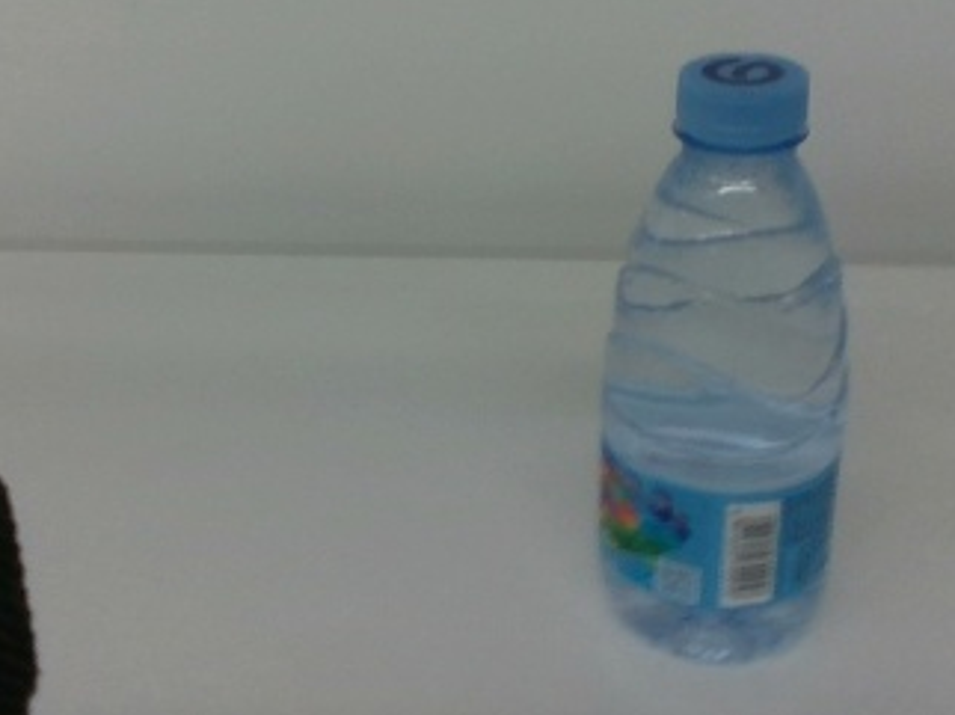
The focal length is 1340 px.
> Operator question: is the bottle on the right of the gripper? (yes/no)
yes
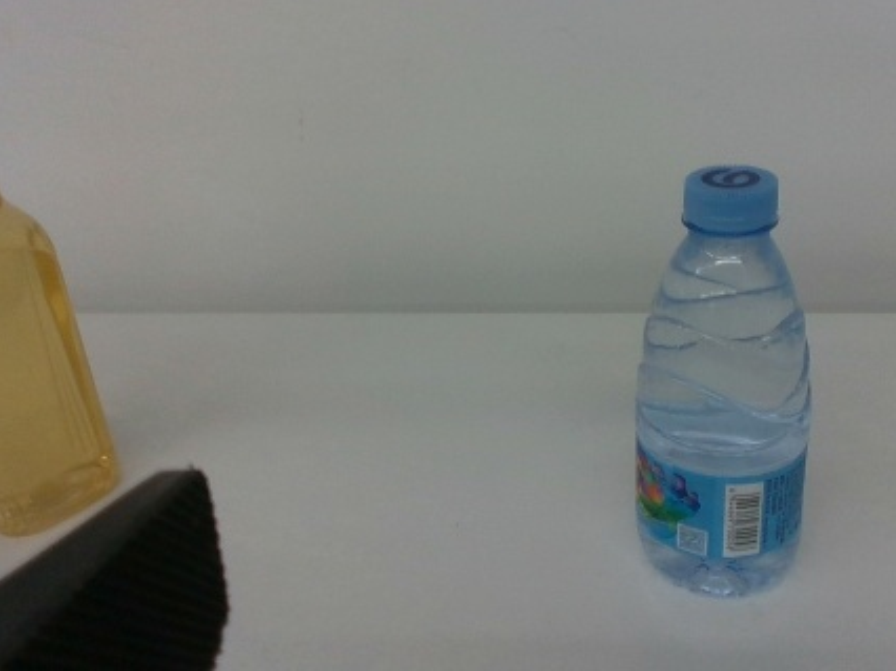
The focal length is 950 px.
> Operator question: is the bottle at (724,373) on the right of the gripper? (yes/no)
yes
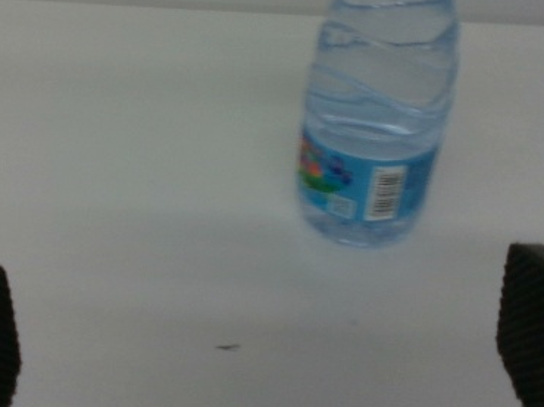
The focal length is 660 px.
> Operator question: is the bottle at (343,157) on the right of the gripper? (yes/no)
yes
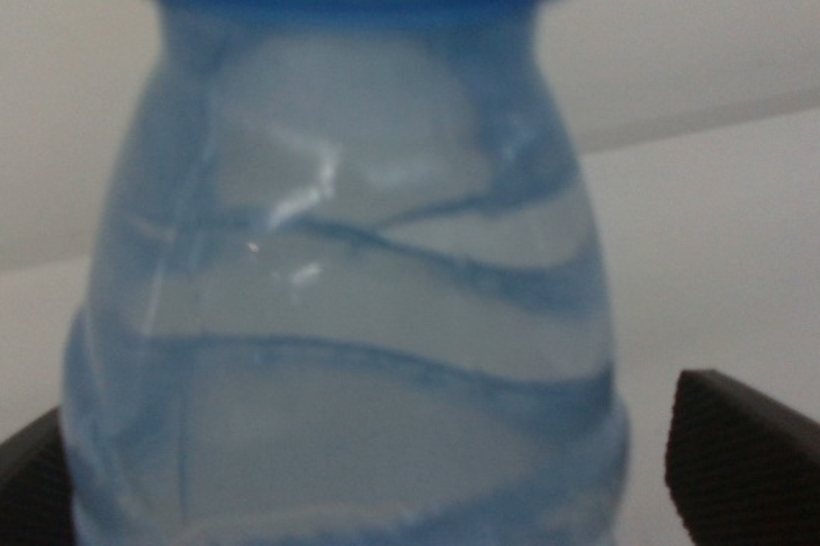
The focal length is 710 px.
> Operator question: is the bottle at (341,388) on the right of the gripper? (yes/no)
no
